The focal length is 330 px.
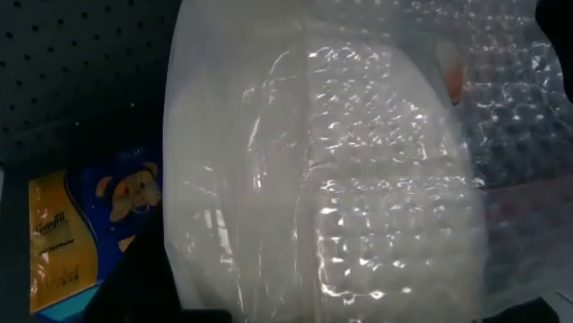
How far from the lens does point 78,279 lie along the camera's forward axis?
0.882 feet

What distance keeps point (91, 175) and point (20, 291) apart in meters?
0.13

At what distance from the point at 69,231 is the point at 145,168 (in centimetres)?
9.1

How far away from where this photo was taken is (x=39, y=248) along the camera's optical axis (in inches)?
11.31

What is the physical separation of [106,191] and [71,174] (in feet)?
0.18

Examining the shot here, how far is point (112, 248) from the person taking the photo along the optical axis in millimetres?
284

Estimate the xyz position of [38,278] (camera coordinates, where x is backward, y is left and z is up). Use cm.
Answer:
(-27.1, 21.5, -10.1)

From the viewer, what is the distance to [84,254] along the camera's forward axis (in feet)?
0.92

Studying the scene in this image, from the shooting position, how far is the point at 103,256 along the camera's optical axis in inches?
11.03

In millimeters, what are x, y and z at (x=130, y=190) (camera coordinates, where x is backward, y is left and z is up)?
(-322, 157, -29)

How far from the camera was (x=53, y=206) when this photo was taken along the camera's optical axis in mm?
317

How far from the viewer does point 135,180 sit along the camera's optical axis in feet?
1.08

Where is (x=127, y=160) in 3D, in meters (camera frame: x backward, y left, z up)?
(-0.349, 0.173, 0.001)

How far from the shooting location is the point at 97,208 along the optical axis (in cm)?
31.2

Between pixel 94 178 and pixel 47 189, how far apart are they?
1.97 inches

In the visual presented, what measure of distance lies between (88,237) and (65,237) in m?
0.02

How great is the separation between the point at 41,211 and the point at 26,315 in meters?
0.10

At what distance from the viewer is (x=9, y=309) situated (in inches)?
12.02
